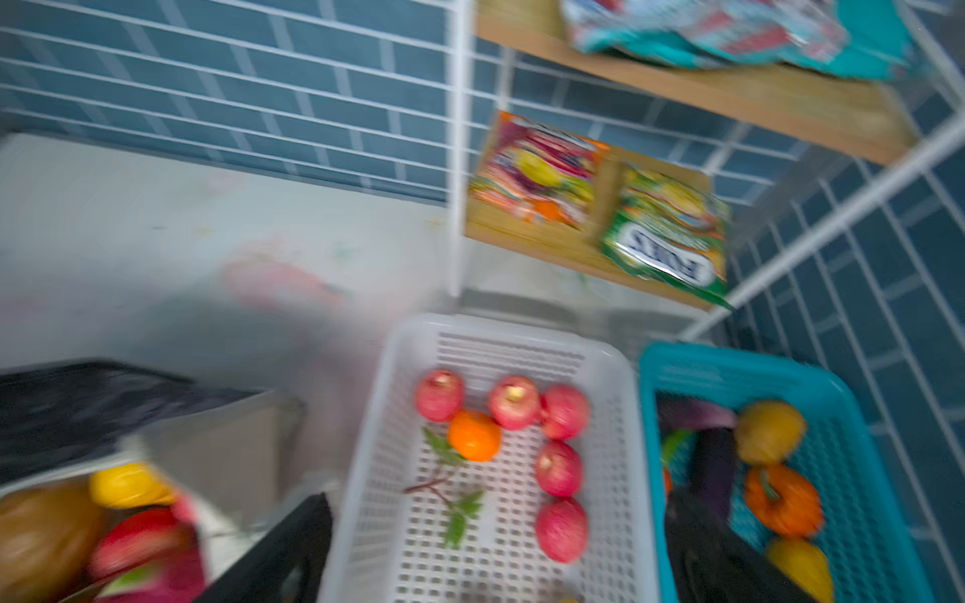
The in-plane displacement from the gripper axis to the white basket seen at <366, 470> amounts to 4.1 in to the left and 6.1 in down.
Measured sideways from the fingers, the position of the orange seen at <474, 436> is 0.5 in to the left.
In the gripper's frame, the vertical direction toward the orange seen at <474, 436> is down.
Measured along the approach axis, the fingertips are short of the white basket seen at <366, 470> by 5.6 in.
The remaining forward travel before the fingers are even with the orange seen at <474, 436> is 8.0 in.
